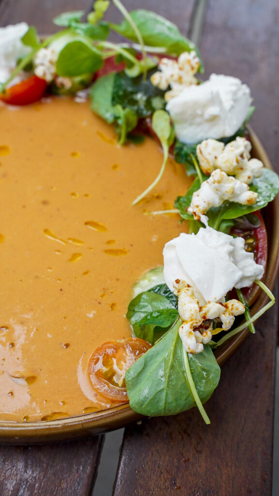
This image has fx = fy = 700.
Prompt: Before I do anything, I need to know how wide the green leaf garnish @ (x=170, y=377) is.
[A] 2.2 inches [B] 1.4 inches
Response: [B] 1.4 inches

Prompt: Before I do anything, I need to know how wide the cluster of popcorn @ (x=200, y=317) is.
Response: 1.0 inches

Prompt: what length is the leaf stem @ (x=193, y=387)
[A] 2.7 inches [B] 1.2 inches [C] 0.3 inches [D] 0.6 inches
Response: [B] 1.2 inches

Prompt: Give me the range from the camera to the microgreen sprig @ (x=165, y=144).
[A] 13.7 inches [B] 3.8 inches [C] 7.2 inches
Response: [A] 13.7 inches

